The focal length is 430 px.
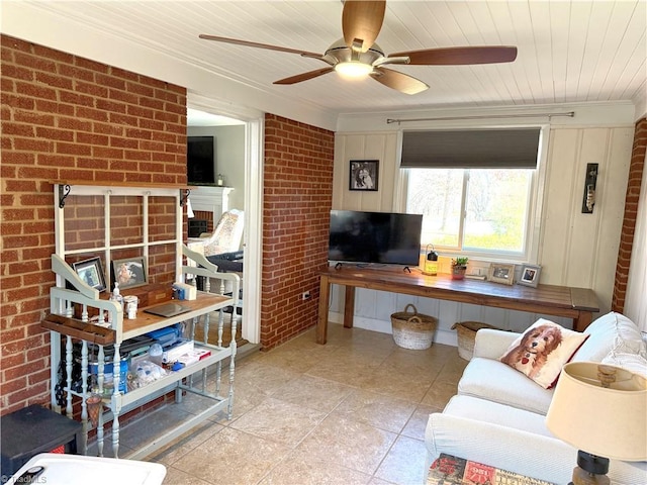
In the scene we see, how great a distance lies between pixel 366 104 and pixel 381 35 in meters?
1.91

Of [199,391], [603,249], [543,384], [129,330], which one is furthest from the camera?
[603,249]

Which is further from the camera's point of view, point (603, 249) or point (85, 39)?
point (603, 249)

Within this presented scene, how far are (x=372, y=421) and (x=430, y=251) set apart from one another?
207 centimetres

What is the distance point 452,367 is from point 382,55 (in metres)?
2.91

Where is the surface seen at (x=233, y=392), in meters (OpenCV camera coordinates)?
(-0.61, 1.01, 2.91)

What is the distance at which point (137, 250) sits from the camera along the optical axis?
2689 mm

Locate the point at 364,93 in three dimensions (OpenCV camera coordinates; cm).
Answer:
(35, -126, 366)

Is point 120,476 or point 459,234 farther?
point 459,234

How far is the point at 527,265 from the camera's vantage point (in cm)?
398

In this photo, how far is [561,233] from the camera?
392 centimetres

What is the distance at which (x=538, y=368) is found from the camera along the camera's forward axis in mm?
2566

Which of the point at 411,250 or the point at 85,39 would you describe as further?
the point at 411,250

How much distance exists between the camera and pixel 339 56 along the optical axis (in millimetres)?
1886

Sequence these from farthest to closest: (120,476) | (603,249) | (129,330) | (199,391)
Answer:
(603,249), (199,391), (129,330), (120,476)

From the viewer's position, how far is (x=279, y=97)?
3.80 meters

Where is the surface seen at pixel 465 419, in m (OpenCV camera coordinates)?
(0.59, 0.73, 1.78)

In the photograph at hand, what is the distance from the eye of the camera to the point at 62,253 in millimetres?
2174

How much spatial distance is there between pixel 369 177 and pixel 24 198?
3.30 meters

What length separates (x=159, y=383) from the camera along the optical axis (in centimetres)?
230

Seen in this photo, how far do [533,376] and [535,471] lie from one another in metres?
1.07

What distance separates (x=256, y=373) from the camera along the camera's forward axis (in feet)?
11.7

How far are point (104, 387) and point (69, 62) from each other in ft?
5.44
